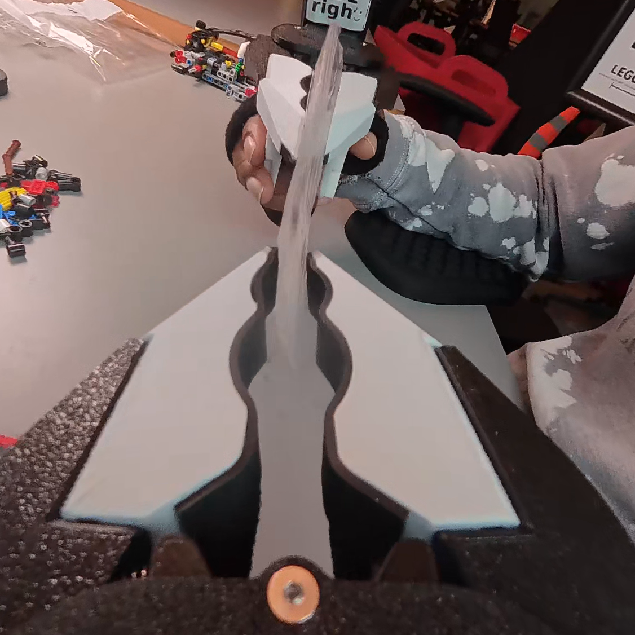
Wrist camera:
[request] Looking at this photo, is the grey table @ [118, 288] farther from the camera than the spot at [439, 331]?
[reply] nope
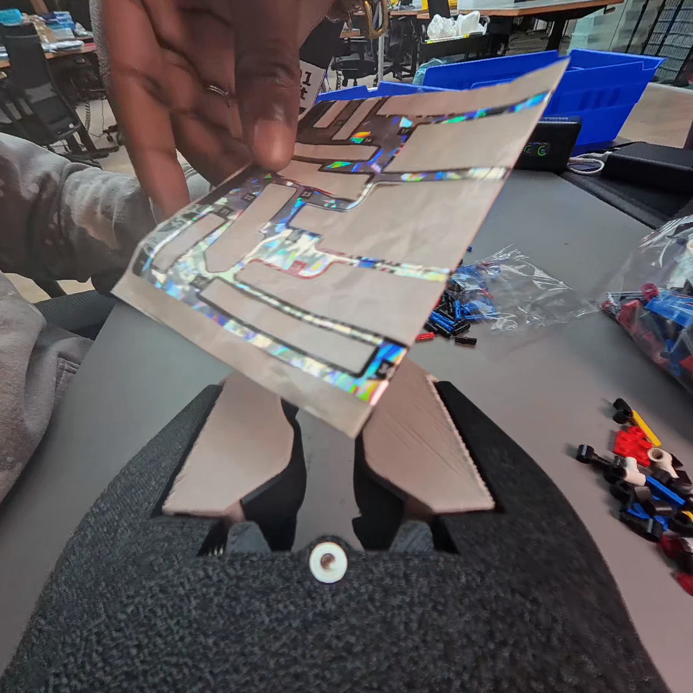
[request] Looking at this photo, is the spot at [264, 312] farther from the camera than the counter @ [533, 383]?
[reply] nope
